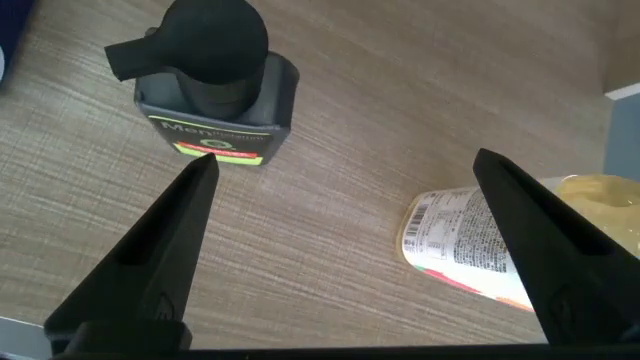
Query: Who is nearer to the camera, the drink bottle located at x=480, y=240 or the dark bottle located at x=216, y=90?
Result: the dark bottle
